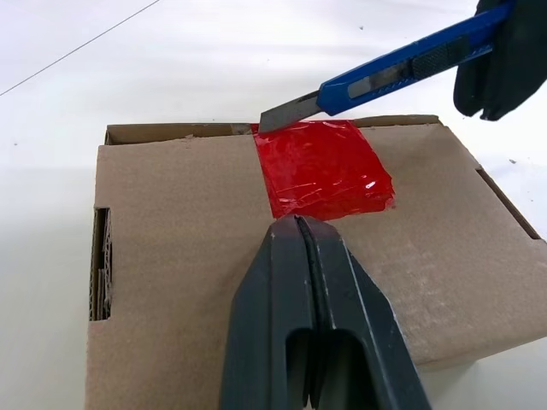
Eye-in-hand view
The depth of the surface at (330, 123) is 14 centimetres.
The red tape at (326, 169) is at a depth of 12 centimetres.
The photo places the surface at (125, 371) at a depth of 7 centimetres.
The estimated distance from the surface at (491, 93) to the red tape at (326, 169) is 8 centimetres.
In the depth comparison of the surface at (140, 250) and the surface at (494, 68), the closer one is the surface at (140, 250).
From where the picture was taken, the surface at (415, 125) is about 15 centimetres away.
